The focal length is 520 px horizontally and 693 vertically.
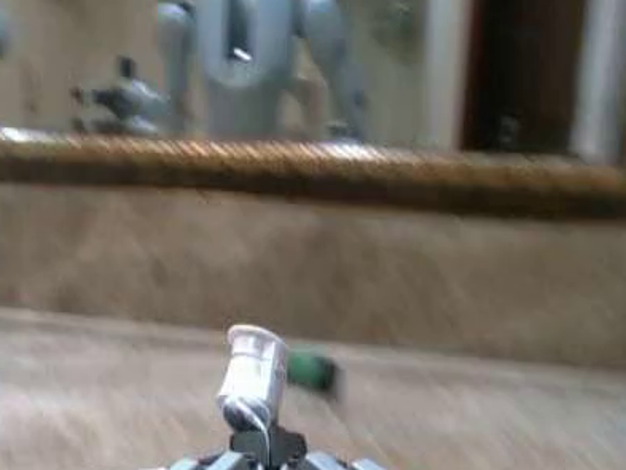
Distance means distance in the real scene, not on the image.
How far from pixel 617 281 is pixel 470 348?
0.539 feet

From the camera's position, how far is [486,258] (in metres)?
0.626

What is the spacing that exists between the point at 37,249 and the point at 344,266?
1.287ft

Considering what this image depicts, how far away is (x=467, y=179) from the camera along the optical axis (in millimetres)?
615

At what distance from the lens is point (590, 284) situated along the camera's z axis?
0.628 metres

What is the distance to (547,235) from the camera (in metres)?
0.622

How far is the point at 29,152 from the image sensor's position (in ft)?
2.001

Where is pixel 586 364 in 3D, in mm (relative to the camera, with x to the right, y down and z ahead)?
(309, 112, 636)

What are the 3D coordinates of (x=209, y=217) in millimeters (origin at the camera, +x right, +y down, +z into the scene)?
(-127, -16, 624)

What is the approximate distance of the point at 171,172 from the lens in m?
0.618

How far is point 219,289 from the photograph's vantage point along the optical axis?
0.633 m

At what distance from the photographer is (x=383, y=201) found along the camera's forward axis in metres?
0.623

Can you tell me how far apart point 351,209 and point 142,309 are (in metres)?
0.275

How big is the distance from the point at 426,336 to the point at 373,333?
0.061 metres
